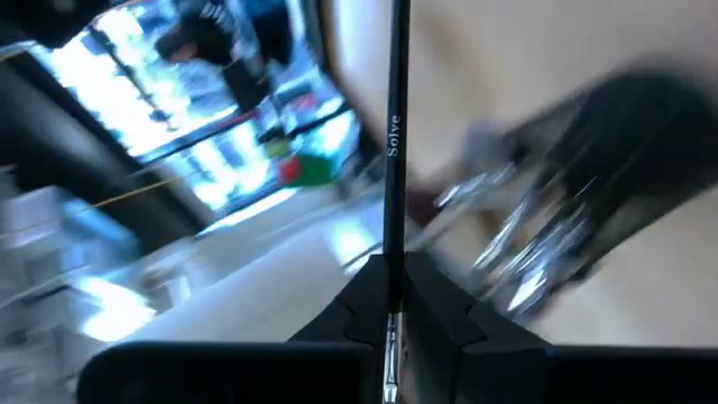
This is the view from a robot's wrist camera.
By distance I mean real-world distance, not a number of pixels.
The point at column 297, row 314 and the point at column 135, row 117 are 2.95 meters apart.
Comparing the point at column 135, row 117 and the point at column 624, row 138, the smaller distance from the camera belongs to the point at column 624, row 138.
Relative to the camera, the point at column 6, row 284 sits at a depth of 2.07 meters.
